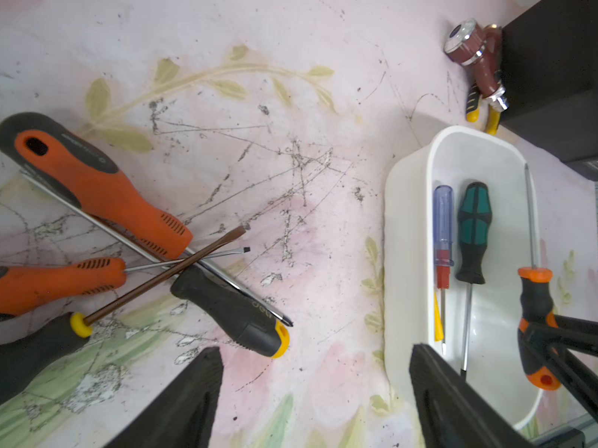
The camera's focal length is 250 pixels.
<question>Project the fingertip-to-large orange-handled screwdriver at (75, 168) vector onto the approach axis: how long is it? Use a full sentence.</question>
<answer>Ignoring sideways offset, the large orange-handled screwdriver at (75, 168) is ahead of the fingertips along the approach axis by 6.5 cm.</answer>
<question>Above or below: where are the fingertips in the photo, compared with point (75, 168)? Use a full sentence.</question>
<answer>In the photo, the fingertips are below point (75, 168).</answer>
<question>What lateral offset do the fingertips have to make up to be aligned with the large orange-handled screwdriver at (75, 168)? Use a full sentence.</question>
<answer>Taken left-right from the claw, the large orange-handled screwdriver at (75, 168) is located 12.5 cm to the left.</answer>
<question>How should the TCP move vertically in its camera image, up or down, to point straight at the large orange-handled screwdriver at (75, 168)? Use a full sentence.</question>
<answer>The gripper, to aim squarely at the large orange-handled screwdriver at (75, 168), must move in the image up.</answer>
